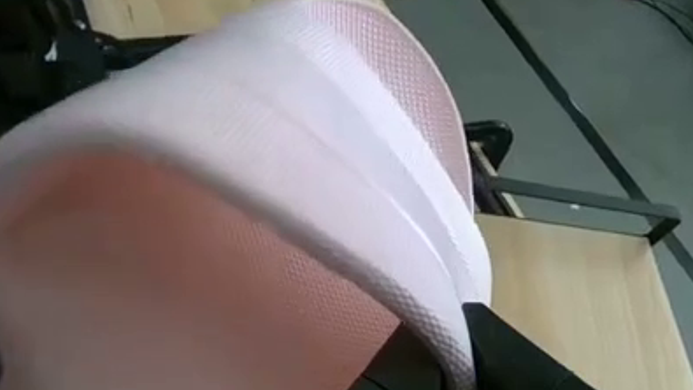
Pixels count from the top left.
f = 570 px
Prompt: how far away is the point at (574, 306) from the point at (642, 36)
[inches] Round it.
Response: 106

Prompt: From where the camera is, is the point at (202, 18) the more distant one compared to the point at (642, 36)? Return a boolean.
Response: false

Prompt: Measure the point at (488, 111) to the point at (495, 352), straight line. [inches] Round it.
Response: 78

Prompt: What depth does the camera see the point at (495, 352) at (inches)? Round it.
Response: 3

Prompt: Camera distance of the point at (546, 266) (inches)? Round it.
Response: 14

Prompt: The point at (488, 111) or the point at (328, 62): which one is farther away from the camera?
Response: point at (488, 111)

